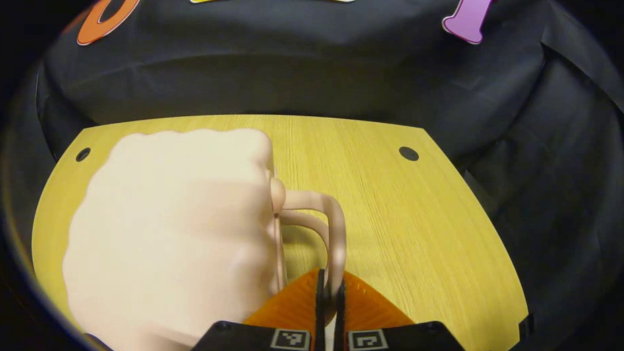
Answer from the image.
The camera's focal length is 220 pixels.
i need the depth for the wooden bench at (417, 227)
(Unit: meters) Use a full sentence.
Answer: The range from the camera to the wooden bench at (417, 227) is 0.329 meters.
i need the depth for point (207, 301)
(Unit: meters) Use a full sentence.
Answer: The range from the camera to point (207, 301) is 0.089 meters.
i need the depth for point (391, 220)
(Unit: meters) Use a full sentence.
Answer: The range from the camera to point (391, 220) is 0.335 meters.
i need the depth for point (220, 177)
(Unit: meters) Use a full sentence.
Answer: The range from the camera to point (220, 177) is 0.141 meters.
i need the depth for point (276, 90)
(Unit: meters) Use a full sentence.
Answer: The range from the camera to point (276, 90) is 0.437 meters.
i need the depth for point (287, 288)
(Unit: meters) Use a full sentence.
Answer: The range from the camera to point (287, 288) is 0.112 meters.
